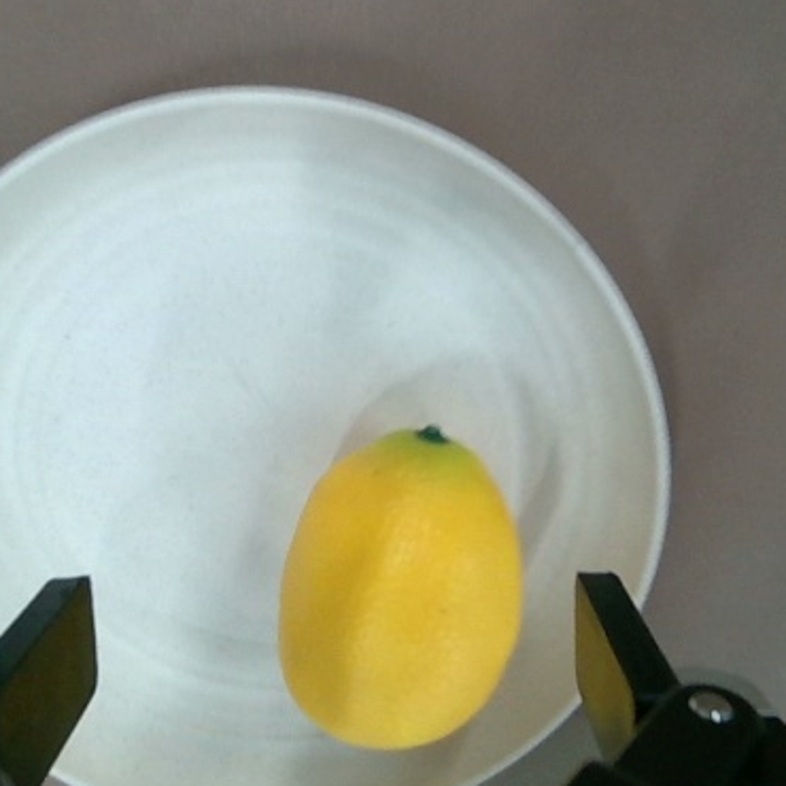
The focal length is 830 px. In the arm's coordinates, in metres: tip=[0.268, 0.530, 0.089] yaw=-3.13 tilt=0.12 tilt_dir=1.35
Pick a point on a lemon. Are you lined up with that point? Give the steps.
Lemon: at (400, 585)
Going straight down, the gripper lands at: (347, 508)
Gap right in the picture: about 0.013 m
Gap up in the picture: about -0.013 m
Picture right, in the arm's axes = (cos(yaw), sin(yaw)) = (cos(-3.13), sin(-3.13)) = (-1.000, -0.012)
Picture up, in the arm's axes = (-sin(yaw), cos(yaw)) = (0.012, -1.000)
Move = gap right * picture right + gap up * picture up = 0.013 * (-1.000, -0.012) + (-0.013) * (0.012, -1.000) = (-0.013, 0.013) m
New position = tip + move = (0.268, 0.530) + (-0.013, 0.013) = (0.255, 0.543) m
Length of the move = sqrt((-0.013)^2 + 0.013^2) = 0.018 m
Lined up (within 0.02 m)? 0.018 < 0.02, so yes
